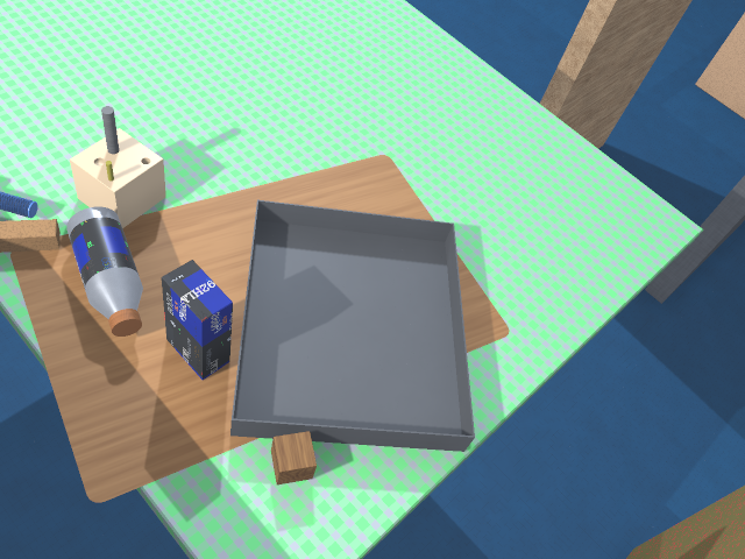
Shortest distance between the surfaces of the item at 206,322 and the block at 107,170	15.1 centimeters
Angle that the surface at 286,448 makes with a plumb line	90°
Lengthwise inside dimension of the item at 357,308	27.5 centimeters
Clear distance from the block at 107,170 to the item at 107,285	0.6 centimeters
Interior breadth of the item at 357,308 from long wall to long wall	23.5 centimeters
